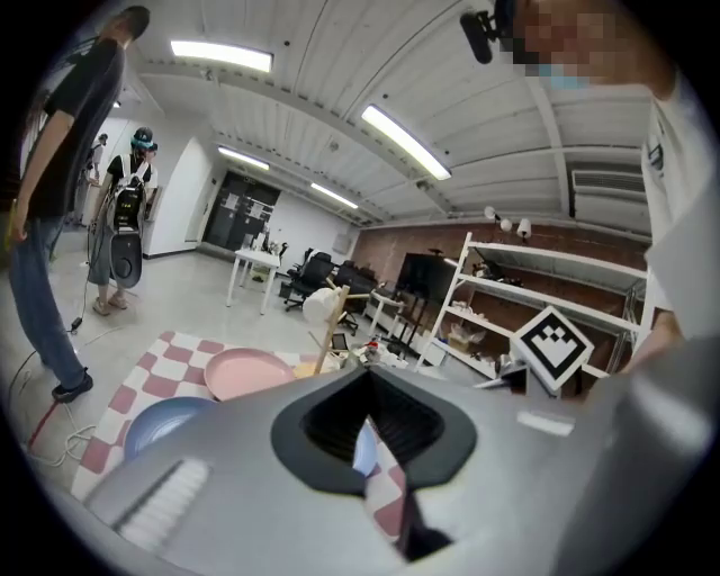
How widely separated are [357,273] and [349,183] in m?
2.122

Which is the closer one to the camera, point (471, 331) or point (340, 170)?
point (471, 331)

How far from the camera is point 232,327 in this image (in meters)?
1.587

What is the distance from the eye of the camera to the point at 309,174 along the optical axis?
3349 mm

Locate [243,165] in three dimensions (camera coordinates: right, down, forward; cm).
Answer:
(-323.9, -326.5, 339.6)

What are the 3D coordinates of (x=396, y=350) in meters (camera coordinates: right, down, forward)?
(0.467, 0.917, 2.341)

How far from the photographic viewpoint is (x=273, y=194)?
439.5cm

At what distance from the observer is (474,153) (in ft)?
5.009

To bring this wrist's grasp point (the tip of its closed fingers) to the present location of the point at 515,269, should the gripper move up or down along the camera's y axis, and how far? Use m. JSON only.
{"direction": "up", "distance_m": 0.292}

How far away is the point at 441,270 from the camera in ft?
7.863

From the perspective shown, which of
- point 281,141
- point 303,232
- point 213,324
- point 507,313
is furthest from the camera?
point 303,232

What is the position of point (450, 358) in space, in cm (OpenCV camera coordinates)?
(127.2, 105.1, 223.5)

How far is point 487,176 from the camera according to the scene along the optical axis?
177.7 centimetres

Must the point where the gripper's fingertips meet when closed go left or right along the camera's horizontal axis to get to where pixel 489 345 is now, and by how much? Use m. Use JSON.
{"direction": "right", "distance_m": 1.608}

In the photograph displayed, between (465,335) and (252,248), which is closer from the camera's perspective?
(465,335)

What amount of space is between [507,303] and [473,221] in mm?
1505

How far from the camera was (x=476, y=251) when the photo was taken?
196.2 centimetres

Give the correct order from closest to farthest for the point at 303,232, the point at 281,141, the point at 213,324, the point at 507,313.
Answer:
the point at 213,324 < the point at 507,313 < the point at 281,141 < the point at 303,232

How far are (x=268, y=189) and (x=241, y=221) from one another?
1.239 meters

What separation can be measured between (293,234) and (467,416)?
5501mm

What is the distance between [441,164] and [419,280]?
1703mm

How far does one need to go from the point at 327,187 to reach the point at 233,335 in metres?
3.552

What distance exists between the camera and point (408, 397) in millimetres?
71

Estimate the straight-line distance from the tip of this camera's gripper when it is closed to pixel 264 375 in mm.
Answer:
498

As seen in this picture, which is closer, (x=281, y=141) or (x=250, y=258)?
(x=250, y=258)

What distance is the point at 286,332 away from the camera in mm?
2034

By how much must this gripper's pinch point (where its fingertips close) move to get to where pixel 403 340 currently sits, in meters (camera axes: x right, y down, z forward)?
(0.690, 0.897, 2.798)
